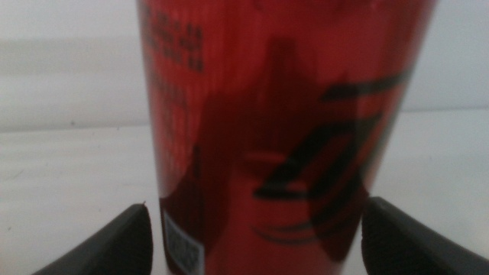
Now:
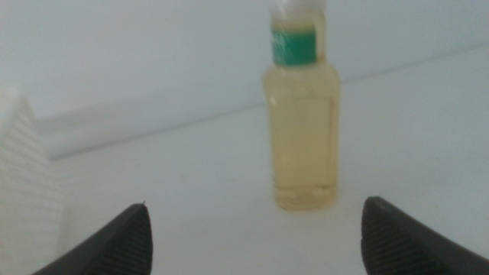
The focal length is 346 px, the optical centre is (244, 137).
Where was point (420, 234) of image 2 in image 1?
on the gripper
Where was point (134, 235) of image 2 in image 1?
on the gripper
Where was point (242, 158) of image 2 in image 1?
hidden
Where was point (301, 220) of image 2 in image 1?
out of view
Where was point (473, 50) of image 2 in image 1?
out of view
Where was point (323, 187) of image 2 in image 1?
out of view
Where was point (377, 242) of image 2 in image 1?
on the gripper
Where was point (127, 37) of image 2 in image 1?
out of view
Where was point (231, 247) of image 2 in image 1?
out of view
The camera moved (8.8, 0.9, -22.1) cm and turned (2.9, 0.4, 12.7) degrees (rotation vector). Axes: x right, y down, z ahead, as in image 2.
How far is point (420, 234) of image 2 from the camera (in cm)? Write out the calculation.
Same point in image 1: it moves with the camera, so can't triangulate
Depth by eye ≈ 8.9 cm
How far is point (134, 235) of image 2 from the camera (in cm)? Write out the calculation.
Same point in image 1: it moves with the camera, so can't triangulate
Depth by eye ≈ 10.2 cm
